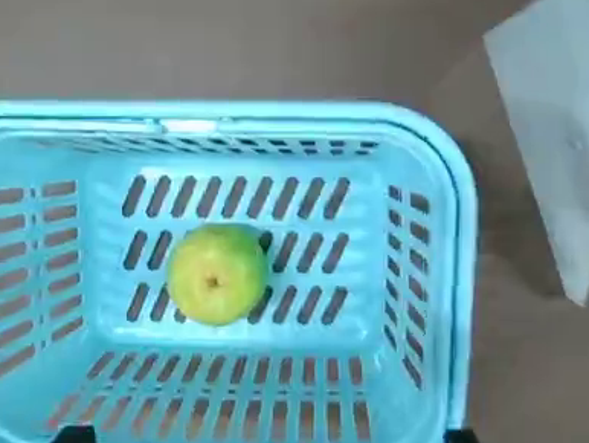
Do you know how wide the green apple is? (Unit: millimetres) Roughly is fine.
About 75mm.
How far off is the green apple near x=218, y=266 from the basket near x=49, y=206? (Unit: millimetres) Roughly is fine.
About 140mm.
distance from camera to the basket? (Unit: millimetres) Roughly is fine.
About 456mm.
